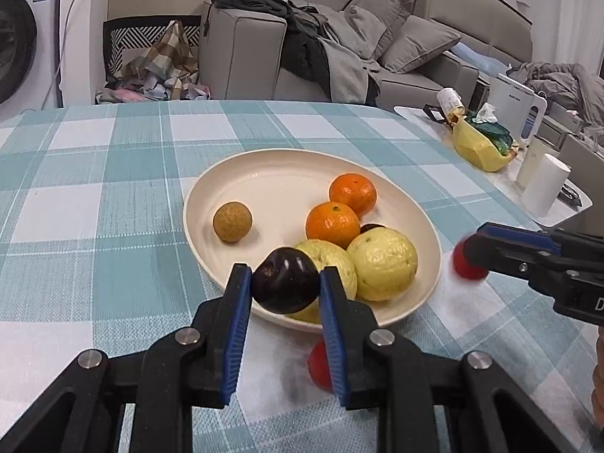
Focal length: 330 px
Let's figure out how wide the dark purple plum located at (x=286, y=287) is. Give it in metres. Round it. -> About 0.03 m
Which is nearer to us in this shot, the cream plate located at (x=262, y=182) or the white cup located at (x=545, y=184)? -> The cream plate
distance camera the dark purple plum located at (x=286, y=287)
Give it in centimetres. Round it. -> About 12 cm
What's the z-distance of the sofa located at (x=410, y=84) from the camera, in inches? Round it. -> About 66 in
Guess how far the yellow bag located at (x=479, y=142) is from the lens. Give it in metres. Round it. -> About 0.77 m
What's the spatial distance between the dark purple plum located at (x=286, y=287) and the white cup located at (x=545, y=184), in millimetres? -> About 805 mm
